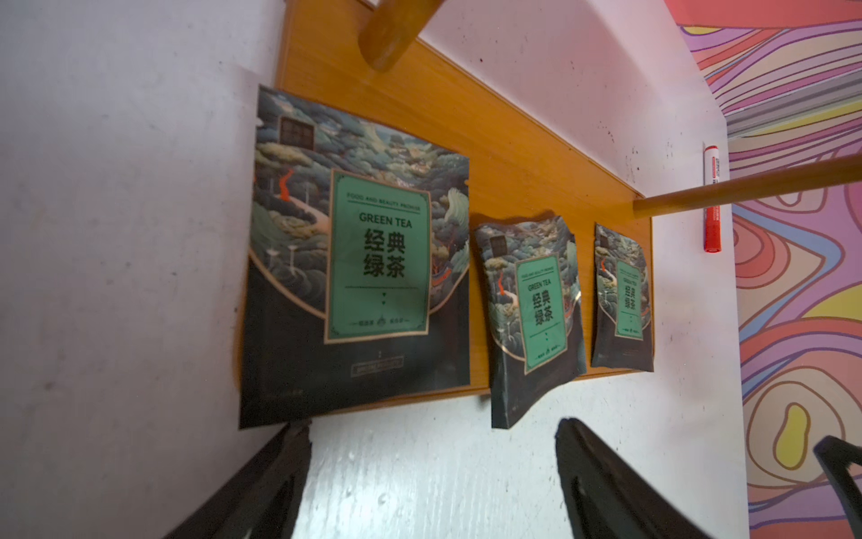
If the picture were gradually cropped from its left side, which of the marker at <710, 154> or the green label at <378, 287> would survive longer? Format: JSON Answer: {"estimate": "the marker"}
Where should a robot be, right or left of the marker at <710, 154>, to pull it away from the side edge of the picture it's nearest? Format: JSON Answer: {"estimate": "left"}
If the only one of the green label at <378, 287> and the marker at <710, 154> left unmoved is the one nearest the lens, is the green label at <378, 287> left unmoved? Format: JSON Answer: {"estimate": "yes"}
